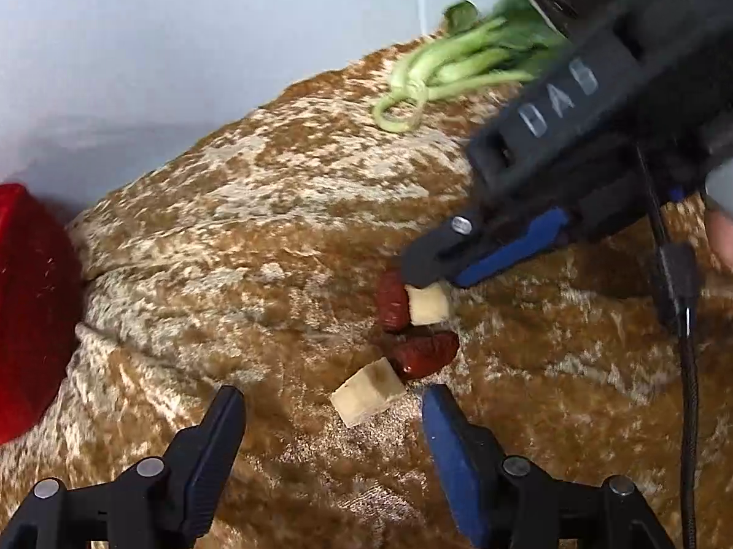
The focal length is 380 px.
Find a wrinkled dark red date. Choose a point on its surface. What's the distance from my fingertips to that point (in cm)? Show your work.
Where the fingertips would meet: at (333, 393), depth ~ 13.1 cm
Wrinkled dark red date: at (414, 358), depth ~ 14.6 cm
Ahead = object depth - fingertip depth = 14.6 - 13.1 = 1.5 cm
Right of the fingertips ~ 3.2 cm
Down from the fingertips ~ -1.0 cm
Straight-line distance = sqrt(ahead**2 + right**2 + down**2) = sqrt(1.5**2 + 3.2**2 + (-1.0)**2) = 3.7 cm
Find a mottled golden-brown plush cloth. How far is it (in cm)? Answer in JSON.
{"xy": [237, 264], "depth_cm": 18.6}
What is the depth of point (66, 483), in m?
0.14
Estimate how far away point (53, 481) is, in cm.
6.2
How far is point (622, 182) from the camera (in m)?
0.11
